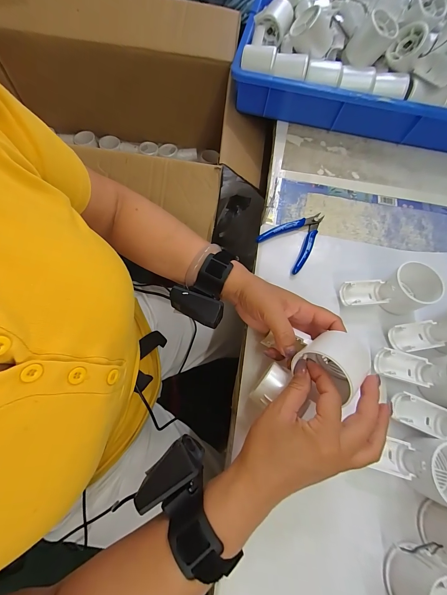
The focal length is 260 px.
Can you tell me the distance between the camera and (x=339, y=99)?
45.5 centimetres

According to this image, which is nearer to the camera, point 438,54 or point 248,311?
point 248,311

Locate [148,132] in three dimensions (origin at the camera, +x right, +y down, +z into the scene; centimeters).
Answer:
(-22.2, -48.5, 73.0)

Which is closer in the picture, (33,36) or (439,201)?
(439,201)

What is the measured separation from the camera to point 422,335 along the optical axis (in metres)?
0.361

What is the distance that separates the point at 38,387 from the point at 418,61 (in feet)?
2.269

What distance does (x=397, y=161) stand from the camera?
0.498m

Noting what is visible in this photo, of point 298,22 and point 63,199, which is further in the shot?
point 298,22

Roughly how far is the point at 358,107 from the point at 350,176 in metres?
0.123

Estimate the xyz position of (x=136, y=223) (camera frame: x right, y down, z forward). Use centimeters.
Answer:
(-11.2, -9.6, 32.4)

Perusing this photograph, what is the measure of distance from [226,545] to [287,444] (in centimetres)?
8.7

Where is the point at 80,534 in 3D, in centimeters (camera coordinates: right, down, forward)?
(-20.6, 33.9, 38.1)

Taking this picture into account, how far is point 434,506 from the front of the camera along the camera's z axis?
0.292 m

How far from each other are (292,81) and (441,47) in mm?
235

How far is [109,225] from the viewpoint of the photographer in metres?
0.321

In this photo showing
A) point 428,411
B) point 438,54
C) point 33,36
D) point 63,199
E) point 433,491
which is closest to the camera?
point 63,199

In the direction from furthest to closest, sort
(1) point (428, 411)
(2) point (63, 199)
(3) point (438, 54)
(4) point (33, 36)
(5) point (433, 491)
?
(4) point (33, 36)
(3) point (438, 54)
(1) point (428, 411)
(5) point (433, 491)
(2) point (63, 199)

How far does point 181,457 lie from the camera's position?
234 millimetres

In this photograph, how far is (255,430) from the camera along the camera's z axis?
0.234 meters

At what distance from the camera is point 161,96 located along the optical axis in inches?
25.14

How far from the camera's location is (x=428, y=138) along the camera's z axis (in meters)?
0.499

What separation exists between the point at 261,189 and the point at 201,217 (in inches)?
5.57

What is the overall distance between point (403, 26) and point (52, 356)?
28.01 inches
